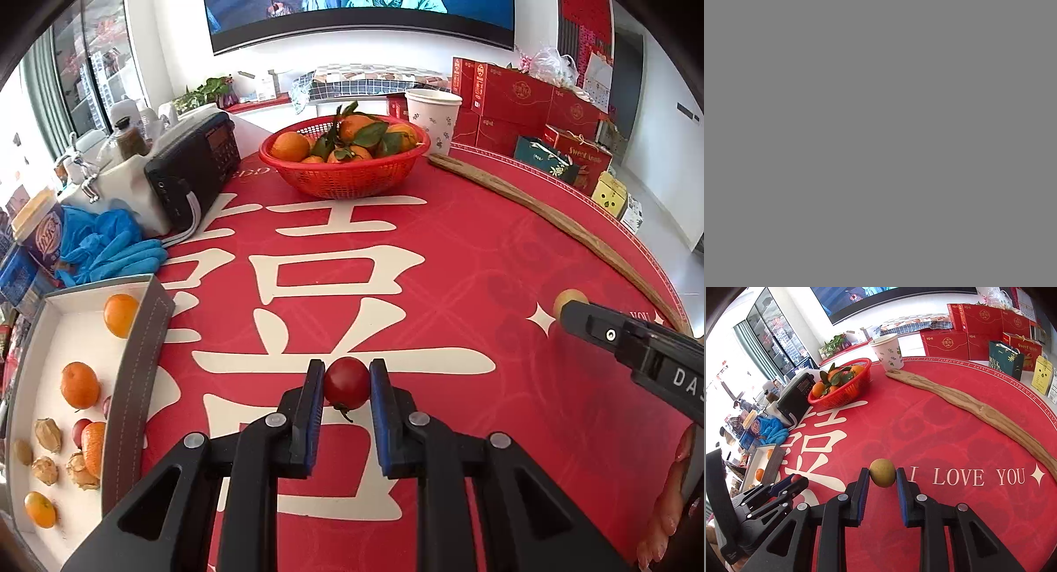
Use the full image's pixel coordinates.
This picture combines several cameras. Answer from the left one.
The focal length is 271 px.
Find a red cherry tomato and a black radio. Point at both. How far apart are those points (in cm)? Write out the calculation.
Red cherry tomato: at (346, 384), depth: about 10.5 cm
Black radio: at (194, 172), depth: about 21.6 cm
Gap in the image plane: about 22.1 cm
Depth gap = 21.6 - 10.5 = 11.1 cm
Total distance = sqrt(gap in the image plane^2 + depth gap^2) = sqrt(22.1^2 + 11.1^2) = 24.7 cm
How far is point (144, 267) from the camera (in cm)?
19.2
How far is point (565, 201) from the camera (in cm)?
24.4
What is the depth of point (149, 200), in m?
0.199
